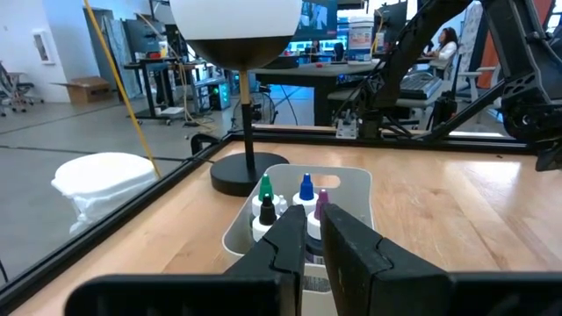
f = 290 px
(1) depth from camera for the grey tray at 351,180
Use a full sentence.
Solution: The range from the camera to the grey tray at 351,180 is 381 mm.
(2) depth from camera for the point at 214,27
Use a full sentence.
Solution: The range from the camera to the point at 214,27 is 383 mm.
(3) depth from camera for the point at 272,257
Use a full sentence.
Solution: The range from the camera to the point at 272,257 is 64 mm.
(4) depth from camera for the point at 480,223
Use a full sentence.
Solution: The range from the camera to the point at 480,223 is 398 mm.
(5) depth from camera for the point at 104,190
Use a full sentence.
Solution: The range from the camera to the point at 104,190 is 1063 mm.
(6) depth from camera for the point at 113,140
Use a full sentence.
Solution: The range from the camera to the point at 113,140 is 3508 mm.
